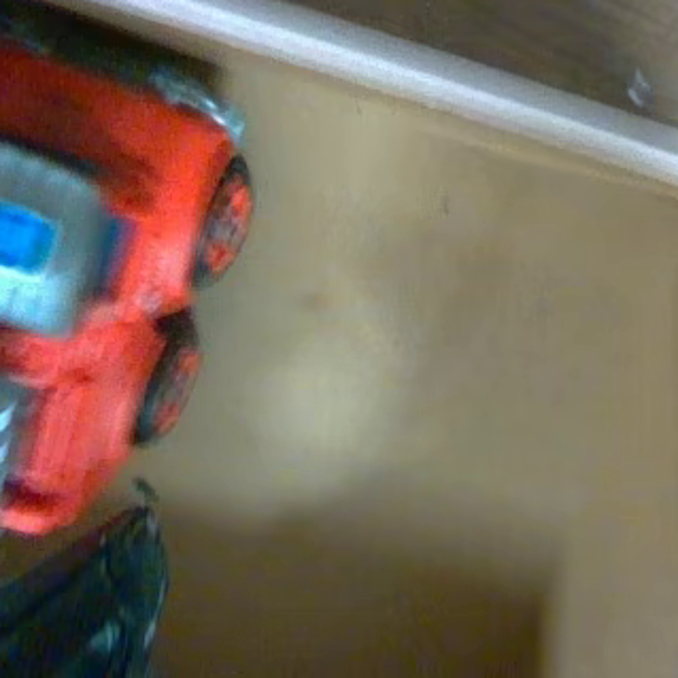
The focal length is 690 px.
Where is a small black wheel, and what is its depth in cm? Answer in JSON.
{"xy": [179, 362], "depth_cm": 18.0}
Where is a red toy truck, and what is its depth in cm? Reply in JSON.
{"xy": [32, 211], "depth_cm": 11.7}
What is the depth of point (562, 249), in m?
0.191
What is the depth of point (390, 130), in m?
0.182
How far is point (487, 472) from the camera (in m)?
0.204
